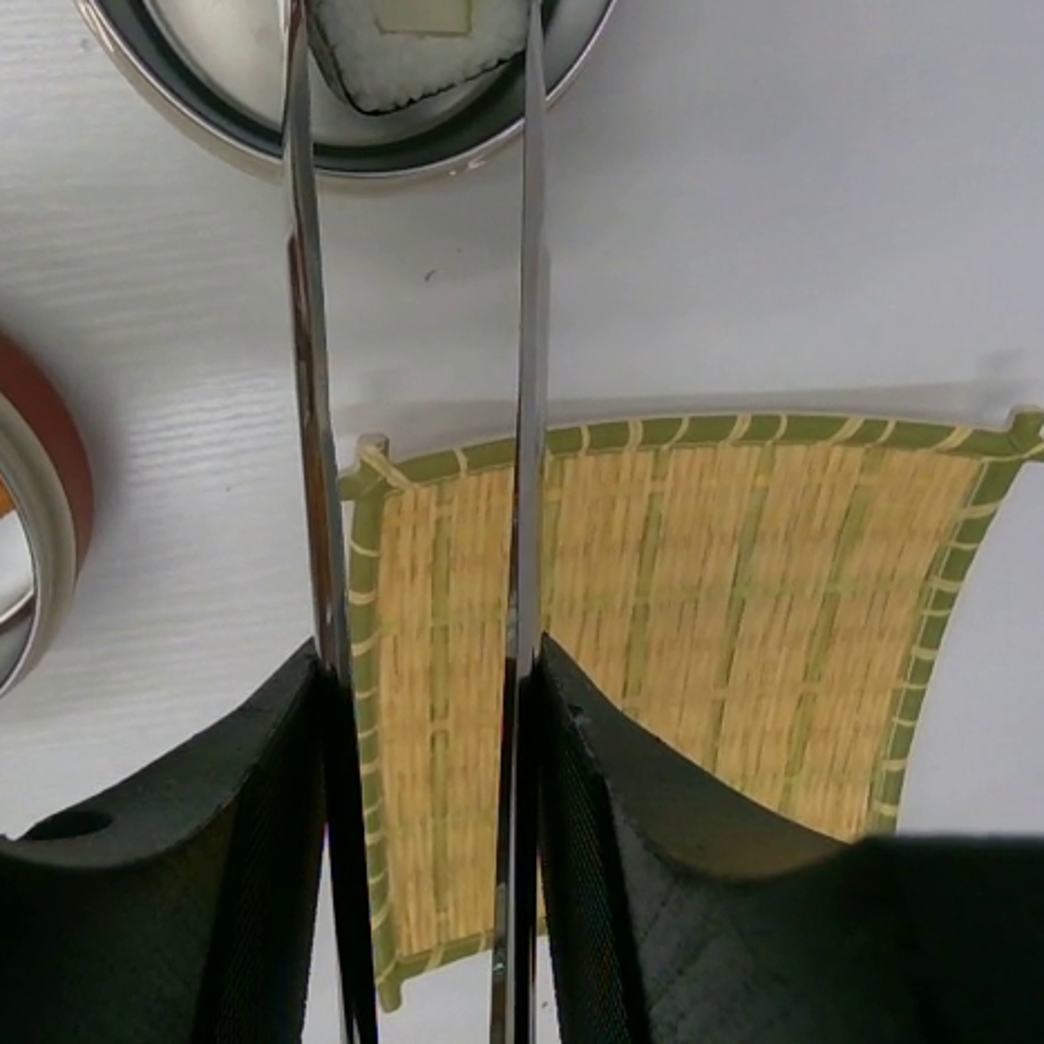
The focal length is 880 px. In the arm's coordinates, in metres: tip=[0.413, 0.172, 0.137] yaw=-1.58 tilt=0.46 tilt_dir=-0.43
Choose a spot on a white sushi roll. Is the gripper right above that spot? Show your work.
White sushi roll: at (403, 39)
Where the gripper would land: (365, 465)
Gap right in the image ≈ 0.010 m
Gap up in the image ≈ 0.096 m
Image right, in the arm's axes = (cos(yaw), sin(yaw)) = (cos(-1.58), sin(-1.58)) = (-0.009, -1.000)
Image up, in the arm's axes = (-sin(yaw), cos(yaw)) = (1.000, -0.009)
Move = gap right · image right + gap up · image up = 0.010 · (-0.009, -1.000) + 0.096 · (1.000, -0.009) = (0.096, -0.011) m
Goal = tip + move = (0.413, 0.172) + (0.096, -0.011) = (0.509, 0.161) m
Length of the move = √(0.096² + (-0.011)²) = 0.097 m
Lined up (within 0.02 m)? 0.097 ≥ 0.02, so no
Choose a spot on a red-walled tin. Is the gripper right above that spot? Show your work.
Red-walled tin: at (50, 472)
Where the gripper would land: (365, 465)
Gap right in the image ≈ -0.075 m
Gap up in the image ≈ 0.005 m
Image right, in the arm's axes = (cos(yaw), sin(yaw)) = (cos(-1.58), sin(-1.58)) = (-0.009, -1.000)
Image up, in the arm's axes = (-sin(yaw), cos(yaw)) = (1.000, -0.009)
Move = gap right · image right + gap up · image up = -0.075 · (-0.009, -1.000) + 0.005 · (1.000, -0.009) = (0.006, 0.075) m
Goal = tip + move = (0.413, 0.172) + (0.006, 0.075) = (0.419, 0.247) m
Length of the move = √(0.006² + 0.075²) = 0.075 m
Lined up (within 0.02 m)? 0.075 ≥ 0.02, so no
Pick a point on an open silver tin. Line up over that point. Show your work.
Open silver tin: at (217, 115)
Where the gripper would land: (365, 465)
Gap right in the image ≈ -0.030 m
Gap up in the image ≈ 0.082 m
Image right, in the arm's axes = (cos(yaw), sin(yaw)) = (cos(-1.58), sin(-1.58)) = (-0.009, -1.000)
Image up, in the arm's axes = (-sin(yaw), cos(yaw)) = (1.000, -0.009)
Move = gap right · image right + gap up · image up = -0.030 · (-0.009, -1.000) + 0.082 · (1.000, -0.009) = (0.082, 0.029) m
Goal = tip + move = (0.413, 0.172) + (0.082, 0.029) = (0.495, 0.201) m
Length of the move = √(0.082² + 0.029²) = 0.087 m
Lined up before the move (within 0.02 m)? 0.087 ≥ 0.02, so no
